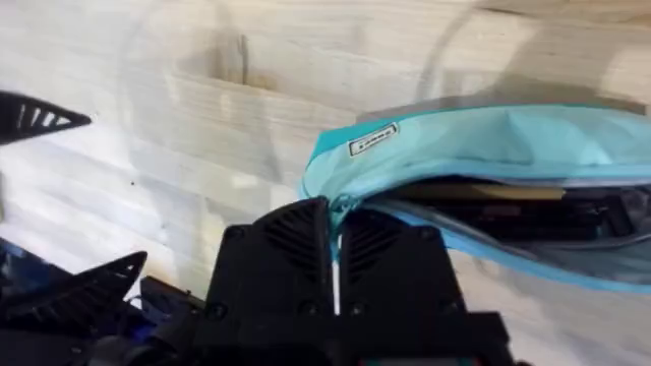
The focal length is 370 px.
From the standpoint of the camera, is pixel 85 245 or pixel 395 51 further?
pixel 85 245

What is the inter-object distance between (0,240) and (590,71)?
88.1 cm

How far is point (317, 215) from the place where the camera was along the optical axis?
162 mm

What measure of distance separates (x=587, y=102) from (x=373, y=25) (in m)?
0.164

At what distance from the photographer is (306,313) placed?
0.112 m

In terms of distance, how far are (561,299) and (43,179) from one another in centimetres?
66.8

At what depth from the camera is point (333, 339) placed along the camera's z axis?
0.321 ft

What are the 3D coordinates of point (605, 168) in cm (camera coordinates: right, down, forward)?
(15.0, -0.5, 20.2)

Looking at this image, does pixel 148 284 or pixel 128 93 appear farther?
pixel 148 284

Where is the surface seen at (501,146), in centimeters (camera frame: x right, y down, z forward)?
(10.1, -1.8, 21.8)

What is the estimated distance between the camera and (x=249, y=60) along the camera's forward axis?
35.2cm

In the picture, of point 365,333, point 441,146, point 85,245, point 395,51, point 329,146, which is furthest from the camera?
point 85,245

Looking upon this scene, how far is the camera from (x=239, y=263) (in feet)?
0.427

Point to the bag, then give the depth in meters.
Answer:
[488,142], 0.217 meters

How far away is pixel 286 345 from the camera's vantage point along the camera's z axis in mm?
97

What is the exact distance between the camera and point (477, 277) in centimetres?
32.5

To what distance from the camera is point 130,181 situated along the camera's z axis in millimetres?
473

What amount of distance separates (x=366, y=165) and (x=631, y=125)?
0.507ft
